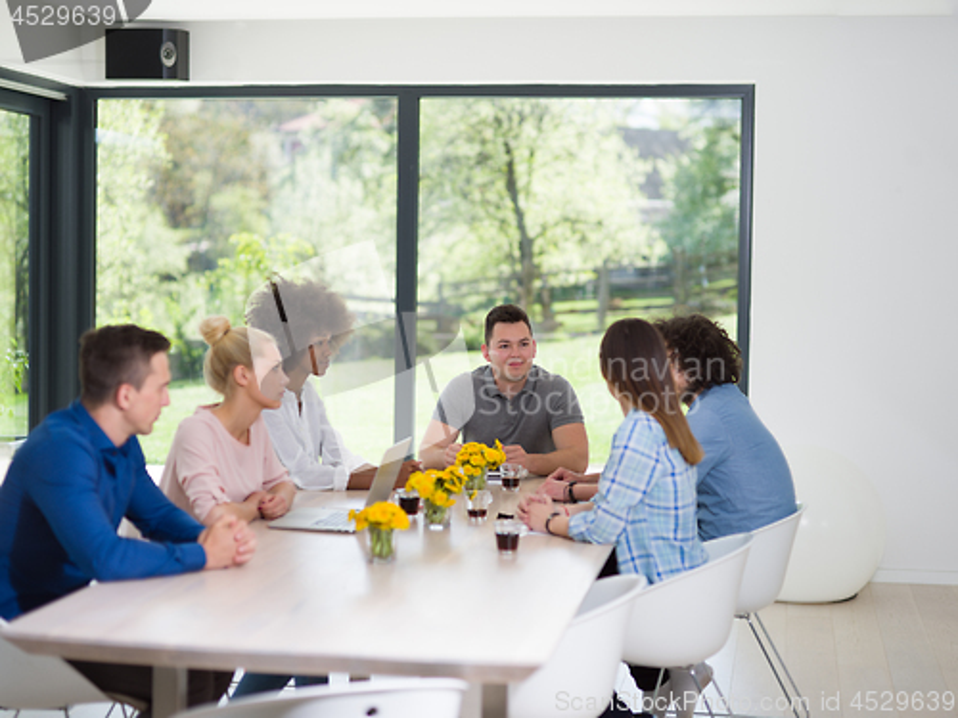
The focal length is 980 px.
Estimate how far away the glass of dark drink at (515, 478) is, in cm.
325.4
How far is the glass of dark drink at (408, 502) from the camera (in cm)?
274.6
